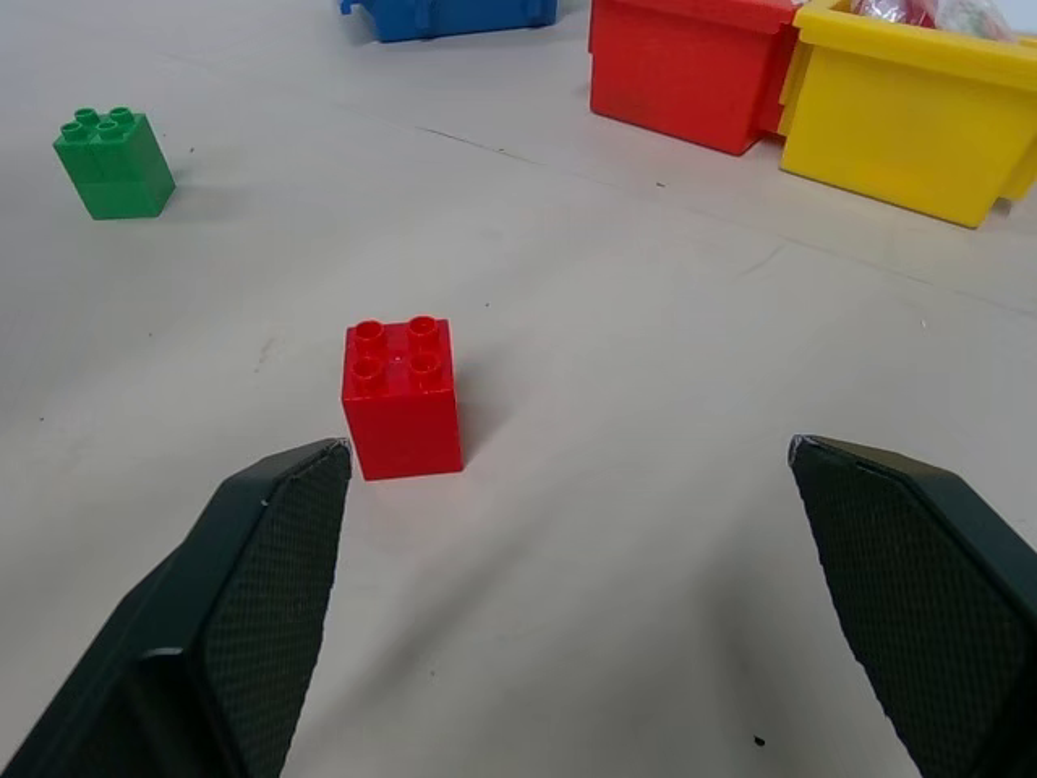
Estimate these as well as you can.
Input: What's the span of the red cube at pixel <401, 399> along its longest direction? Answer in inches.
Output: I'd say 1.7in.
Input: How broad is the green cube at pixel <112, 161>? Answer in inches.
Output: Approximately 1.5in.
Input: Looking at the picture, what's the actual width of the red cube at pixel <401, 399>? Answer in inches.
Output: 1.1in
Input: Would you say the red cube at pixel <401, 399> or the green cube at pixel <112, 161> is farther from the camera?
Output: It's the green cube.
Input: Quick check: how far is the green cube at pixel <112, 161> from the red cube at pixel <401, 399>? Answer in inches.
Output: Around 8.0in, point to point.
